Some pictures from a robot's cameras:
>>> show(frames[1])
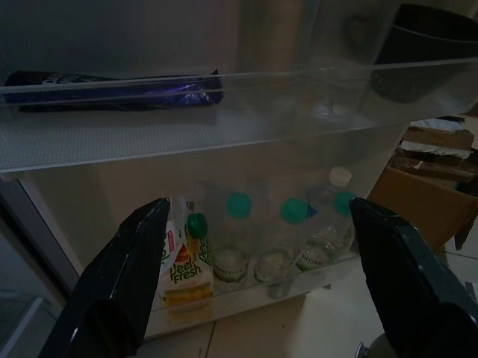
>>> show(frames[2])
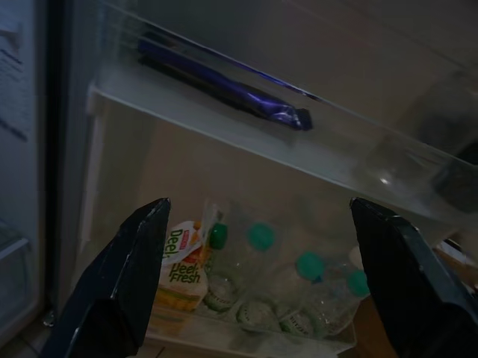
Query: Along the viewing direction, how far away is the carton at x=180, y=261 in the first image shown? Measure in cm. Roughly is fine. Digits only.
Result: 34
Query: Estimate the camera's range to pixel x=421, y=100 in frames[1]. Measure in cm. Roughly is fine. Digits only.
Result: 28
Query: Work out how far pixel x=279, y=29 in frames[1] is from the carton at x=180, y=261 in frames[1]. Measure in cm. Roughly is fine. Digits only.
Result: 27
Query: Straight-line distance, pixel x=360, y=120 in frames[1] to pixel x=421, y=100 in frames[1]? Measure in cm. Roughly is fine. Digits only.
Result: 6
